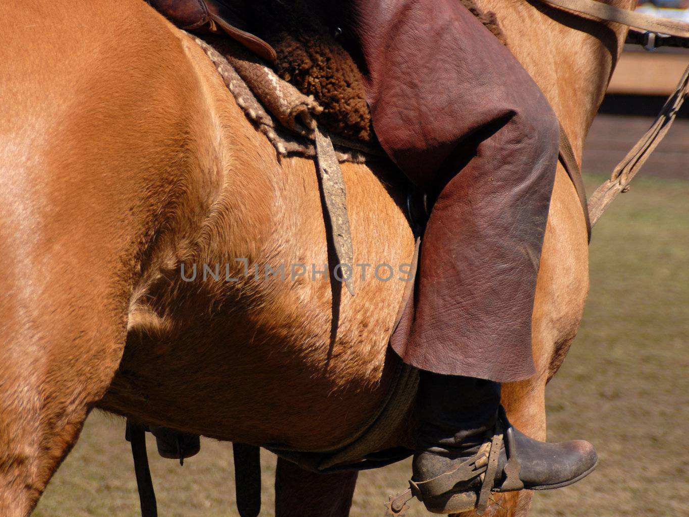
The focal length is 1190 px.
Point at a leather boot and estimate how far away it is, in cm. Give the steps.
Pixel: (482, 449)
Endpoints: (419, 429), (584, 476)
Span in the image = √((584 - 419)² + (476 - 429)²) = 172 px
Physical span ≈ 27.0 cm
Depth = focal length · physical span / span in the image = 1190 · 27.0 / 172 = 186.8 cm
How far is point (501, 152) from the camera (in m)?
1.752
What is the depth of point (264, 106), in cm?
163.5
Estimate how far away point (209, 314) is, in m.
1.590
